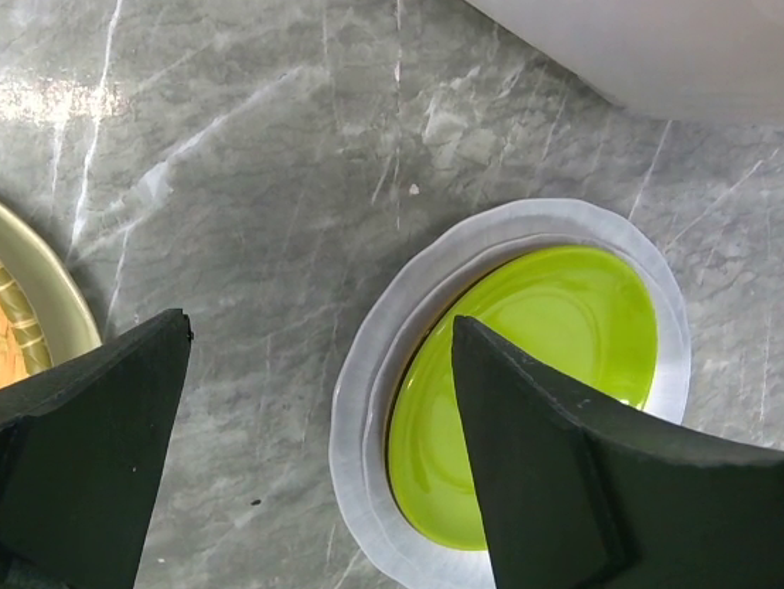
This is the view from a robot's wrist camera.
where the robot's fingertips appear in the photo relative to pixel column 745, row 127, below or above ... below
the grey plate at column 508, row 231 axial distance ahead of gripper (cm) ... 9
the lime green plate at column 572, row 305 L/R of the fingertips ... right
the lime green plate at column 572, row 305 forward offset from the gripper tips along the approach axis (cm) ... 7
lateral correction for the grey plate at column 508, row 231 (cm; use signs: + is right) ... +8
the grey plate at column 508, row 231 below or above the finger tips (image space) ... above
